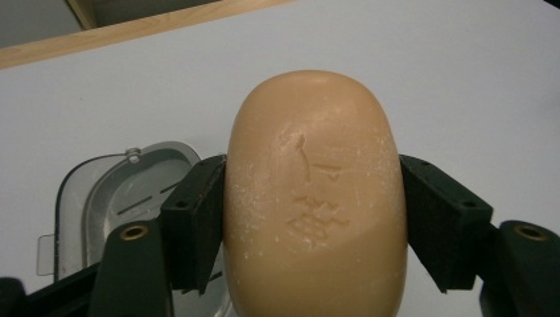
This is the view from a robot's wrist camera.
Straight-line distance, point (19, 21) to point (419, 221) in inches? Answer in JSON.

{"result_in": 55.9}

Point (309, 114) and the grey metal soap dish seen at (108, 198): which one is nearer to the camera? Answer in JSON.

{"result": "point (309, 114)"}

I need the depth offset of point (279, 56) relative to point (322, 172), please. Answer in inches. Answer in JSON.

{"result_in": 9.6}

